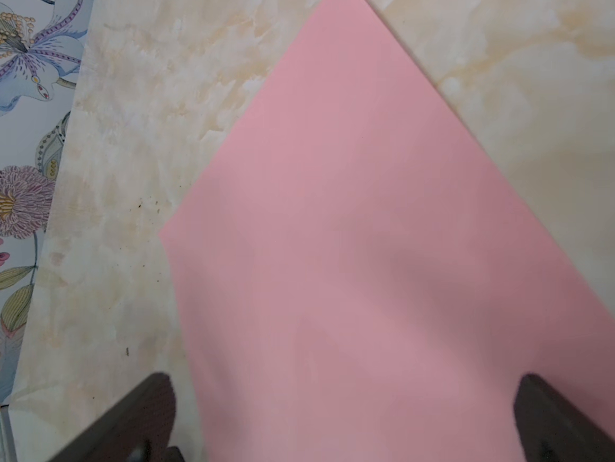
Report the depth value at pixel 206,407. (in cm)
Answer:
20.1 cm
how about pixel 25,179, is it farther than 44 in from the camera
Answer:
no
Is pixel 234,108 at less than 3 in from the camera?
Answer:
no
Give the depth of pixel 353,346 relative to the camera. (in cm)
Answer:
13.5 cm
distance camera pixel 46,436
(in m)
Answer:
0.399 m
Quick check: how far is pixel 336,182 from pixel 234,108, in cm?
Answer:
8.9 cm
